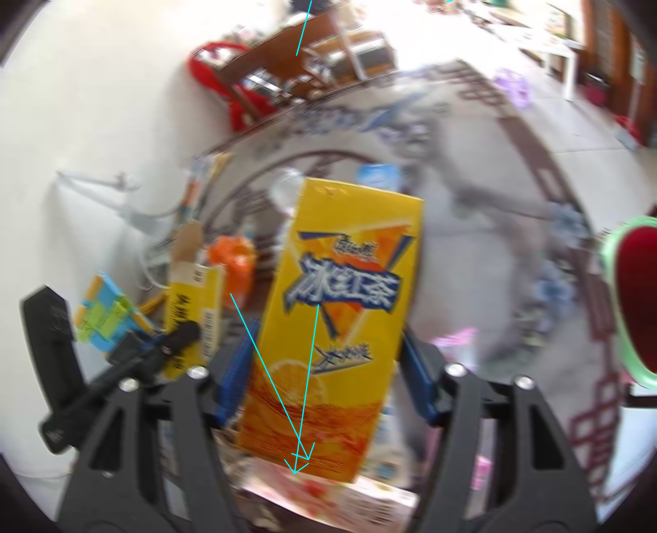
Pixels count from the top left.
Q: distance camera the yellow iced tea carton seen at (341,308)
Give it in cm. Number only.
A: 9.2
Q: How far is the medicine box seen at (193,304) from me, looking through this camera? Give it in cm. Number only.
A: 19.1
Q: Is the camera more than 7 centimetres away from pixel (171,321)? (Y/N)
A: Y
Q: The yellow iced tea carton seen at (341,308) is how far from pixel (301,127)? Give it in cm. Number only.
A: 51.3
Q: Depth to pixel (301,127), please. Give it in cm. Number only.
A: 50.2
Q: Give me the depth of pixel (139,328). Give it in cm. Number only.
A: 35.2
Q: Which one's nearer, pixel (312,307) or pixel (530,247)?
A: pixel (312,307)
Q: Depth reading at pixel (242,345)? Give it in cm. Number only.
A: 8.8
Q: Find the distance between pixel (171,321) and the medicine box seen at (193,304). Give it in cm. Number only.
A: 2.7
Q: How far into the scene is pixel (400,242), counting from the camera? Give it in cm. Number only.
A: 9.6
